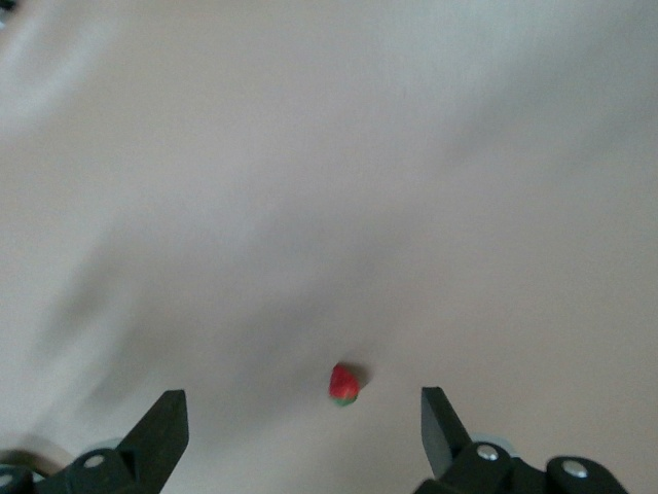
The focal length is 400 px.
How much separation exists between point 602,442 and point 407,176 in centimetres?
33.0

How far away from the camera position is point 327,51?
330 millimetres

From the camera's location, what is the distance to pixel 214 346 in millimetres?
435

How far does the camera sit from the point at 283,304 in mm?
410

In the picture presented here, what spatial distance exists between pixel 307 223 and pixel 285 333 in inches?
4.87

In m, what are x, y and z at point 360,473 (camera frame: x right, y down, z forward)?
(0.033, 0.256, 0.450)

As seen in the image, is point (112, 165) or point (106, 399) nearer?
point (112, 165)

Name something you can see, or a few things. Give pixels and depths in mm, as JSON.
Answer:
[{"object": "berry", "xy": [343, 385], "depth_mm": 393}]

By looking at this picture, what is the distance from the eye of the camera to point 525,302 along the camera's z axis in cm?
36.5

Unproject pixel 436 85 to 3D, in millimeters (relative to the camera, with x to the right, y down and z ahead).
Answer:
(86, -133, 324)

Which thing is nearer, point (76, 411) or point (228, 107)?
point (228, 107)

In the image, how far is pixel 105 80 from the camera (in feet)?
1.191

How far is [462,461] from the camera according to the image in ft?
0.334

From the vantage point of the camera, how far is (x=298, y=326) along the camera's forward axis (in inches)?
16.35

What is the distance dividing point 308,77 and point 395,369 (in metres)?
0.292

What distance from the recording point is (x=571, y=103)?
1.021 feet

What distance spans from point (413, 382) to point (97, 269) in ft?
1.173

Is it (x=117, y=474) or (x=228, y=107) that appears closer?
(x=117, y=474)
